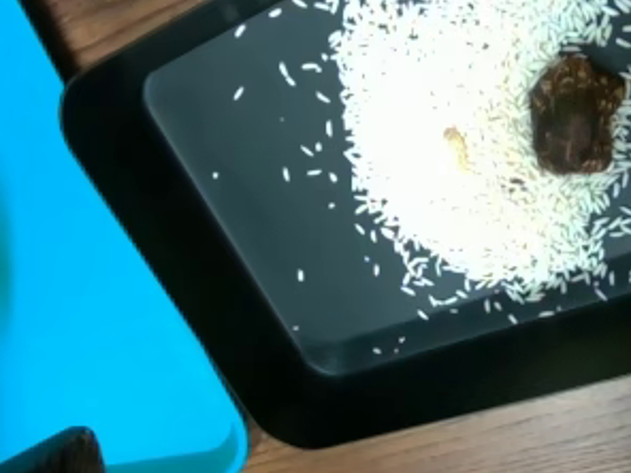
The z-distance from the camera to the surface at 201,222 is 32.6 cm.
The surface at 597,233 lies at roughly 26.5 cm from the camera.
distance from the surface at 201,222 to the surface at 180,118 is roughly 4.8 cm
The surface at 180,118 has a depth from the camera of 31.0 cm.
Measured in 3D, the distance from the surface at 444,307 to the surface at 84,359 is 20.8 cm.
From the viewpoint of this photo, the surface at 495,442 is 33.6 cm away.
